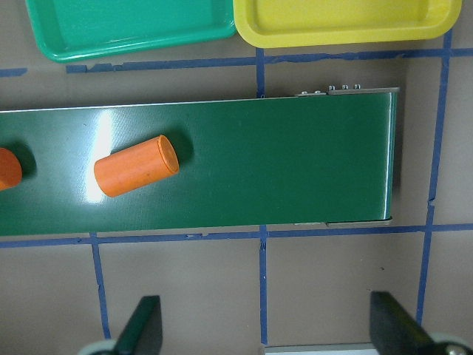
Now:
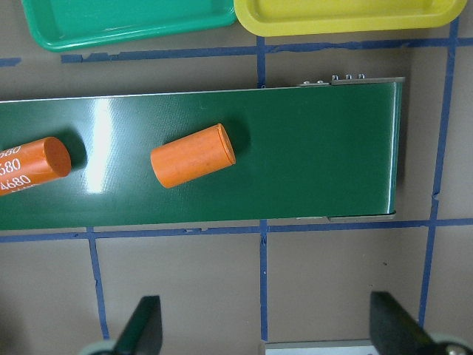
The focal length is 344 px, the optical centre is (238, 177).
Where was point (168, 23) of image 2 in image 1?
[170, 35]
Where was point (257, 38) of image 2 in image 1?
[256, 50]
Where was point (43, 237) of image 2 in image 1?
[48, 242]
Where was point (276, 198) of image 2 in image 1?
[274, 205]
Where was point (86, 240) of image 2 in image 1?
[89, 245]
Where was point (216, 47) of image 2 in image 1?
[217, 58]
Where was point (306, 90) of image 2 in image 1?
[303, 100]
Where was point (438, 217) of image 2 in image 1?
[434, 223]
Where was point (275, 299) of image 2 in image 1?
[274, 304]
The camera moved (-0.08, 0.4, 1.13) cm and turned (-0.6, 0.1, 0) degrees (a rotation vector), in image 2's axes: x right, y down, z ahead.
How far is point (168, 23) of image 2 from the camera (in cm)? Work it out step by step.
Match in image 1: (170, 35)
Lens distortion: small
Without the rotation = (170, 35) rotated by (0.6, -0.1, 0) degrees = (169, 31)
Parallax in y = 31 − 23 = 8 px, too small to triangulate
Depth ≈ 39.8 cm
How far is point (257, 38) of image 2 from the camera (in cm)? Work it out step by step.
Match in image 1: (256, 50)
Lens distortion: small
Without the rotation = (256, 50) rotated by (0.6, -0.1, 0) degrees = (255, 46)
Parallax in y = 46 − 38 = 8 px, too small to triangulate
Depth ≈ 42.1 cm
